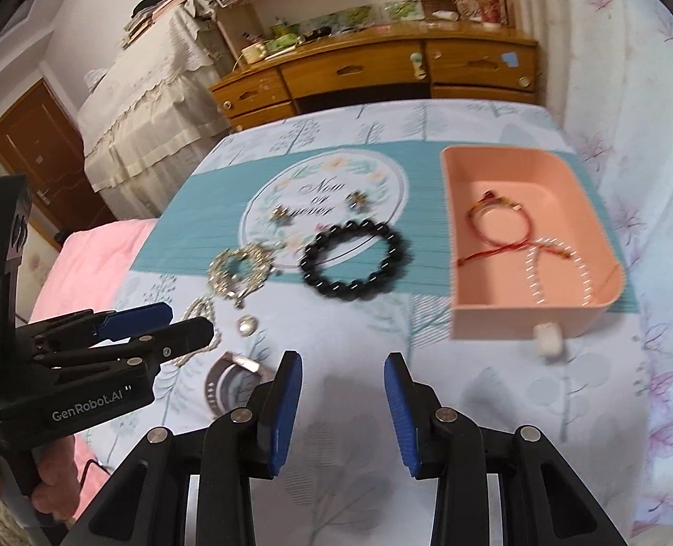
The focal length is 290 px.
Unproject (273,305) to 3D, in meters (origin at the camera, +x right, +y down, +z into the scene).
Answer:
(-0.058, 0.029, 0.256)

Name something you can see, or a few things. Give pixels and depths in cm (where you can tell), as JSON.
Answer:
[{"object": "red string bracelet", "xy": [500, 228]}, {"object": "wooden dresser", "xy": [376, 74], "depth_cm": 75.5}, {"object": "white pearl bracelet", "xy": [558, 269]}, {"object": "rose-gold bangle", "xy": [232, 382]}, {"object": "pink tray", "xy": [516, 157], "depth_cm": 22.9}, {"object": "small white tag", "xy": [548, 339], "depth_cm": 13.7}]

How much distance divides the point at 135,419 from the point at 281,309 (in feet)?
0.722

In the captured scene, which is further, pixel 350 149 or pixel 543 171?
pixel 350 149

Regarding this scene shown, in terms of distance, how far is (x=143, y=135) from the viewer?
1069 mm

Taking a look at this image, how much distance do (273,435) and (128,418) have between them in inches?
11.85

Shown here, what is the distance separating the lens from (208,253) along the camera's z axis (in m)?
0.337

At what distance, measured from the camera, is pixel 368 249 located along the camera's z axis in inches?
10.26

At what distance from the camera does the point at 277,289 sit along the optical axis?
0.266 metres

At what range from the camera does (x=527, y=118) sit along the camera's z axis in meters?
0.323

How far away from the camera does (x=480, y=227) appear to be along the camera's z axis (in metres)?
0.234

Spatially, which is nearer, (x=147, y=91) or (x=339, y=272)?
(x=339, y=272)

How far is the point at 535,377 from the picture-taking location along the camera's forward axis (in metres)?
0.153

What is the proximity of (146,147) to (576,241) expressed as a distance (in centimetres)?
164.8

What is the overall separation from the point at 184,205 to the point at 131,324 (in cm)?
34.9

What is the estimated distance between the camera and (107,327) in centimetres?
14.3

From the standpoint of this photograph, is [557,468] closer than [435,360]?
Yes

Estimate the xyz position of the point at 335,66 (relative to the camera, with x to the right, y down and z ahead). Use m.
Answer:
(-0.007, -0.690, 0.768)
